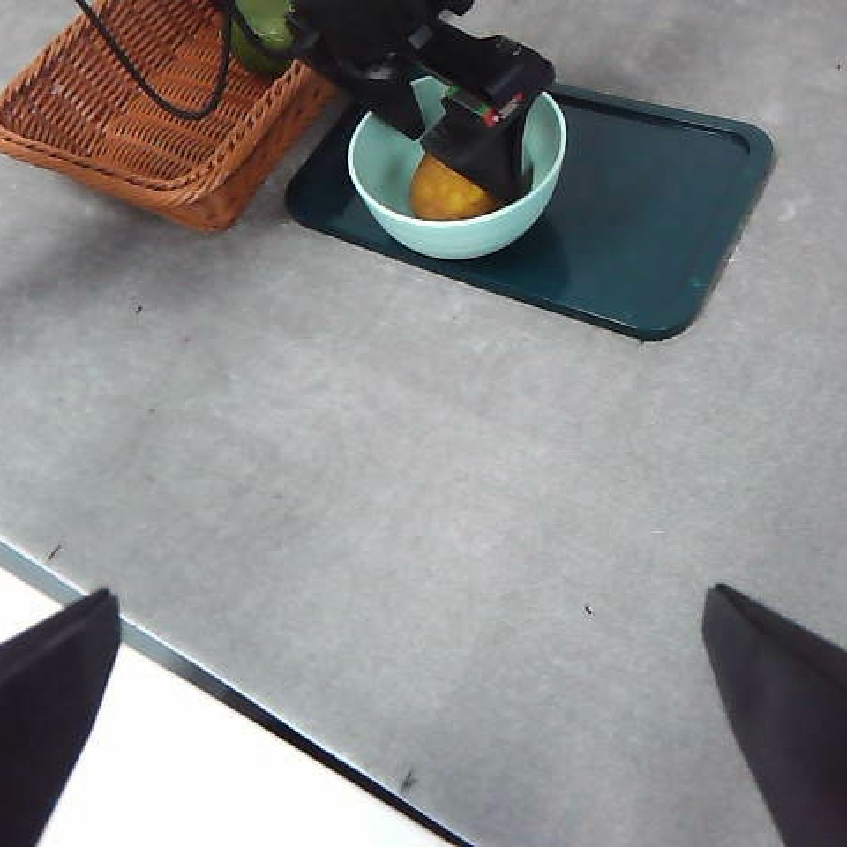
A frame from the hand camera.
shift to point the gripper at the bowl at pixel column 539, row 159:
71 millimeters to the right and 47 millimeters up
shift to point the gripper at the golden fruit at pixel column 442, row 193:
17 millimeters to the right and 31 millimeters up
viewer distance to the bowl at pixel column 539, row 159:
445 millimeters
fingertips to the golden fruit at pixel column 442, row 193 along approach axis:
347 millimeters
